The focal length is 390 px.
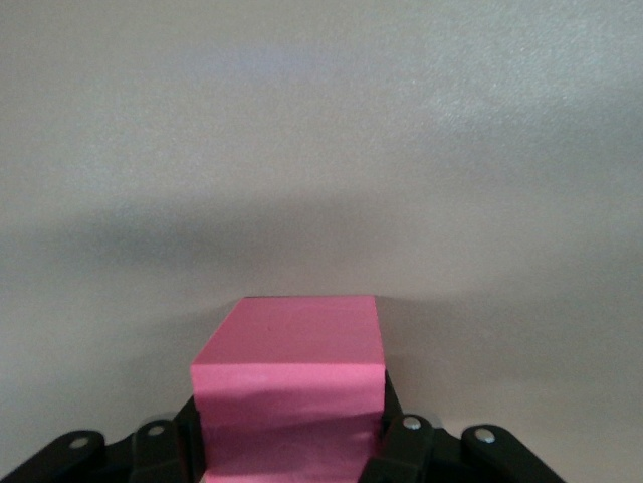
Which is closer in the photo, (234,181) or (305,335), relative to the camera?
(305,335)

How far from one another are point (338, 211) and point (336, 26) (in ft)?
0.236

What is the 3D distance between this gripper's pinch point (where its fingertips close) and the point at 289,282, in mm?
44

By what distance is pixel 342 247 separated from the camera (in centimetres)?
16.8

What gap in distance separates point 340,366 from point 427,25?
12.8 centimetres

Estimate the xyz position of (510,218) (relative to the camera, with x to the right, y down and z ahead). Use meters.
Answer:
(0.077, -0.010, 0.159)

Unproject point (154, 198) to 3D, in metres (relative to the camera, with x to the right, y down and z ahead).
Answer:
(-0.075, -0.020, 0.171)

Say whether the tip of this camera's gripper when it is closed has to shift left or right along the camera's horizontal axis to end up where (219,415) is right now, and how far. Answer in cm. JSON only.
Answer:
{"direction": "left", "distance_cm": 2.1}

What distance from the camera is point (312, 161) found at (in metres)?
0.161

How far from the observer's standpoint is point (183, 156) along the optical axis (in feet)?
0.543

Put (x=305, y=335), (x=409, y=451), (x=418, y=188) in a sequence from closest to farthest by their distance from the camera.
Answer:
(x=409, y=451) < (x=305, y=335) < (x=418, y=188)

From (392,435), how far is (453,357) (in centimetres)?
7.8

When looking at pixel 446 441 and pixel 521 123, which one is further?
pixel 521 123

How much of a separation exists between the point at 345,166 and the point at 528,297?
0.315 feet

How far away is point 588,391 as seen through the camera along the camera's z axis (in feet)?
0.563

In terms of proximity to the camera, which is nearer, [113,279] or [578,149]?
[578,149]

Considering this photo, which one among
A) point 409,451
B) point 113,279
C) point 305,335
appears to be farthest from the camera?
point 113,279

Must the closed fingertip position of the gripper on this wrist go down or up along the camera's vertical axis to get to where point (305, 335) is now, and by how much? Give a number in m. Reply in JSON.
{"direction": "up", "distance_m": 0.028}

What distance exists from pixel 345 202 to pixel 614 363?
13.7 cm

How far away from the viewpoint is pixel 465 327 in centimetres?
17.1

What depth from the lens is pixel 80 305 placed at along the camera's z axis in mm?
185

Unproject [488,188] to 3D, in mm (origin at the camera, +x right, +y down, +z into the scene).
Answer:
(67, -22, 157)

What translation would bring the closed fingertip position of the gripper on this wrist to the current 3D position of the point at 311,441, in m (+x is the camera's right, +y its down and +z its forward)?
(0.007, 0.001, -0.046)

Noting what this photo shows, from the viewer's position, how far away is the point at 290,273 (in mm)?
172

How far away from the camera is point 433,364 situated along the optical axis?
0.577ft

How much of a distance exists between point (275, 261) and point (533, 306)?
11.3cm

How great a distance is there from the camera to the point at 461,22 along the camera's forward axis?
0.475 feet
